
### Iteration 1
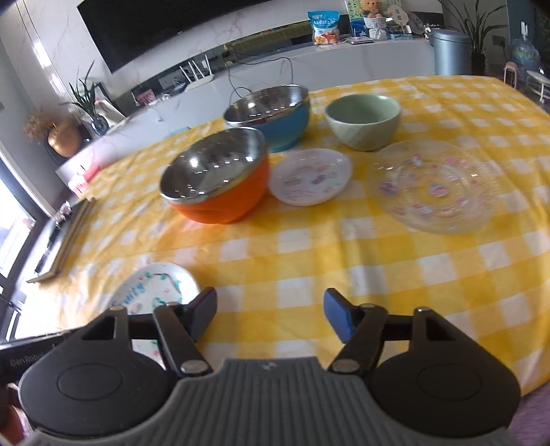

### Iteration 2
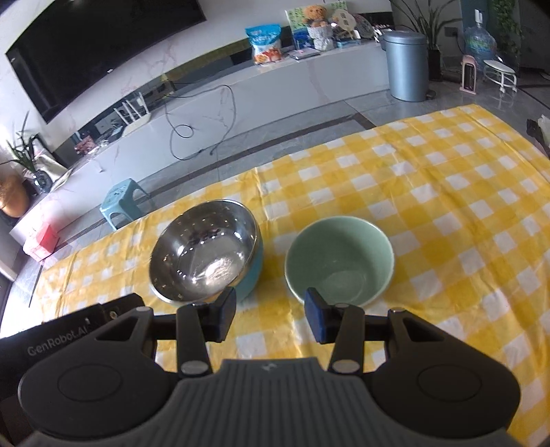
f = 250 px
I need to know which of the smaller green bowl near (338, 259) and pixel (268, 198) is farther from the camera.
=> pixel (268, 198)
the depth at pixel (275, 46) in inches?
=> 48.1
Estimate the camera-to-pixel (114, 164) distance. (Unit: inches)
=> 52.2
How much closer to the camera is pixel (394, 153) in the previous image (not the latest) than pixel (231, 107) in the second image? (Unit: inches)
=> 38.4
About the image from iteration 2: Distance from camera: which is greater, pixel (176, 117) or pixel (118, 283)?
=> pixel (176, 117)
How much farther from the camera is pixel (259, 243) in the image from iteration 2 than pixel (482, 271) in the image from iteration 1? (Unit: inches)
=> 3.3
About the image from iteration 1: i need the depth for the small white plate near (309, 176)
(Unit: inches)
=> 11.9
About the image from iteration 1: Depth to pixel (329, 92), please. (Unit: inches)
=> 18.7
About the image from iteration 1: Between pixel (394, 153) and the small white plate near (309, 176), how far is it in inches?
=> 4.6
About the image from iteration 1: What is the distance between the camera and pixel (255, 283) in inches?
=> 9.2
